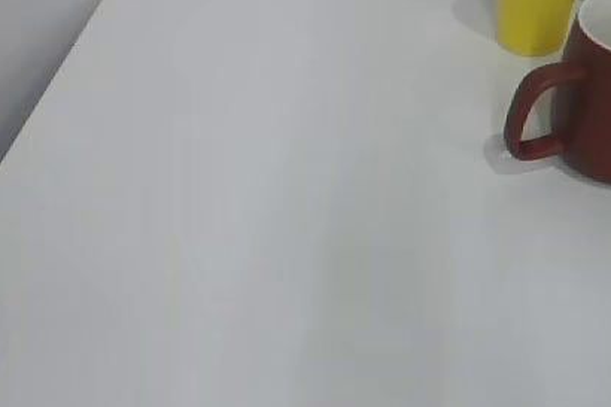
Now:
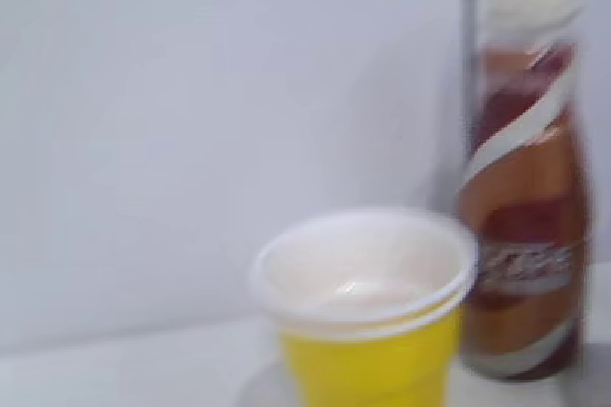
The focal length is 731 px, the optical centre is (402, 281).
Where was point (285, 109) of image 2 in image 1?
out of view
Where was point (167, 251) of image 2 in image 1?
out of view
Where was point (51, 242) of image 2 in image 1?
out of view
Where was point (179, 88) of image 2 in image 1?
out of view
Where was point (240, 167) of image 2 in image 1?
out of view
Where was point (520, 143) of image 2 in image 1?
out of view
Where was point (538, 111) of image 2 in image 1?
out of view
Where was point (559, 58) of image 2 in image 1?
out of view
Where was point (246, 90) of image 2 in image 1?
out of view
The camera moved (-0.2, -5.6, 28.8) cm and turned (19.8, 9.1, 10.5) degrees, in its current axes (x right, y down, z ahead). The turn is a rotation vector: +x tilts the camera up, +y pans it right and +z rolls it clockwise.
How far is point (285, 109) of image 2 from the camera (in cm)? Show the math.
Same point in image 1: out of view, so can't triangulate
Depth ~ 32.1 cm
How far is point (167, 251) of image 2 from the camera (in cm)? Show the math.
Same point in image 1: out of view, so can't triangulate
Depth ~ 34.4 cm
